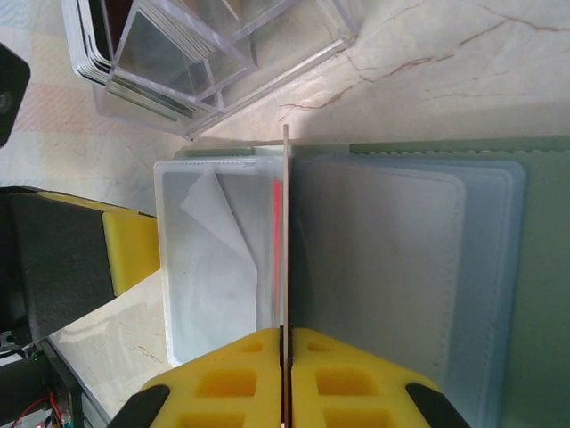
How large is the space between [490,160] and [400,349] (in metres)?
0.053

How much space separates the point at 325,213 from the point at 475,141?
4.3cm

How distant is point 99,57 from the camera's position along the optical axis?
0.309 ft

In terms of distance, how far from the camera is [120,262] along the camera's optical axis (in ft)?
0.470

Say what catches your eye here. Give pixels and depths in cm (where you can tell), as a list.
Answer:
- clear rack (223, 62)
- open card holder (392, 268): 9.1 cm

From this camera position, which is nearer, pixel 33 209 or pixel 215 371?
pixel 215 371

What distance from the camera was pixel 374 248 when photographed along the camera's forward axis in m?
0.094

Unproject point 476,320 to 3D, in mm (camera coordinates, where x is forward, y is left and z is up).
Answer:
(79, -45, -24)

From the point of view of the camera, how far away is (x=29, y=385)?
1.264 ft

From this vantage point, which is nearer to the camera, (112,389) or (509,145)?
(509,145)

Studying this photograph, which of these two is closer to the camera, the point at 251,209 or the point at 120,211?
the point at 251,209

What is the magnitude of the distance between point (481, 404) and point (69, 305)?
143 millimetres

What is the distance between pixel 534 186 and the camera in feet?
0.242

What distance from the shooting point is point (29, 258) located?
133mm

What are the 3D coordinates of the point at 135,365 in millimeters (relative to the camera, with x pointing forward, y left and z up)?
(244, 102, -105)

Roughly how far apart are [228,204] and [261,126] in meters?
0.032

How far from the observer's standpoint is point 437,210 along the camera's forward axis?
0.269 ft

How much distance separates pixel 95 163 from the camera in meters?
0.254
